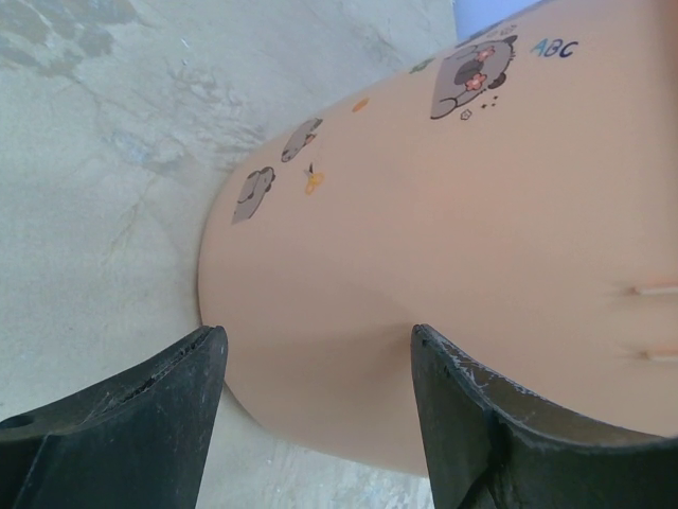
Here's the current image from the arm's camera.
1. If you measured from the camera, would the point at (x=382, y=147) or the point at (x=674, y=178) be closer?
the point at (x=674, y=178)
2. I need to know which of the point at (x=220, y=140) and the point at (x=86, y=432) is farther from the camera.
the point at (x=220, y=140)
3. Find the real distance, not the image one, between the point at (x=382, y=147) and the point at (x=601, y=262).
0.085 meters
